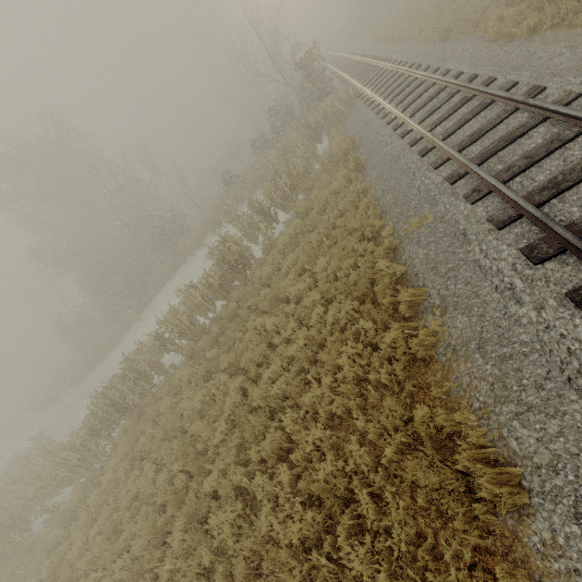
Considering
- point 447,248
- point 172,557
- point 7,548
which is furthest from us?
point 7,548

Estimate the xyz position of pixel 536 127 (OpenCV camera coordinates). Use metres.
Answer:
(4.86, -3.25, 5.87)

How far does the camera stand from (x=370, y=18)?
3412 cm

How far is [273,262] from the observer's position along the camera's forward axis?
12.4 meters

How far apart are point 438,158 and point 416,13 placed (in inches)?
853

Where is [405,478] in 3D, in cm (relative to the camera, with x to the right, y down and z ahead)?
(172, 283, 446)

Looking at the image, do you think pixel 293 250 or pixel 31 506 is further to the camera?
pixel 31 506

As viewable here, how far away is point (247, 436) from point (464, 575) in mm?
4494

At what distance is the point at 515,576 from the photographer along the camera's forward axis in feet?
9.71

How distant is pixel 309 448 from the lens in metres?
5.42

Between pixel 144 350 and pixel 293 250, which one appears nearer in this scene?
pixel 293 250

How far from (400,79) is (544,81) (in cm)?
874

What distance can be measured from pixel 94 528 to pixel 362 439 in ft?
33.2

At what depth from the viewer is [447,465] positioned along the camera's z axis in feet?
13.7

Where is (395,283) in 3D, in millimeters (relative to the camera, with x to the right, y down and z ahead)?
(2439, -184, 6880)

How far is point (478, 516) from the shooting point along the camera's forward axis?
3.63m

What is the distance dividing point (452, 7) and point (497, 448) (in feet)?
67.6

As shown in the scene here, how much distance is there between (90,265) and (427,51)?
3144cm

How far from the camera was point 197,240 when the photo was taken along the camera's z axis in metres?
27.0

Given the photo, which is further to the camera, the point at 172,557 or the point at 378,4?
the point at 378,4

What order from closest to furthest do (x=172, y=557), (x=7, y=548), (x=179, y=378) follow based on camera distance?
(x=172, y=557), (x=179, y=378), (x=7, y=548)

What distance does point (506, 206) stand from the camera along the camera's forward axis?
204 inches

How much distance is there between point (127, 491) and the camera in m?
9.50
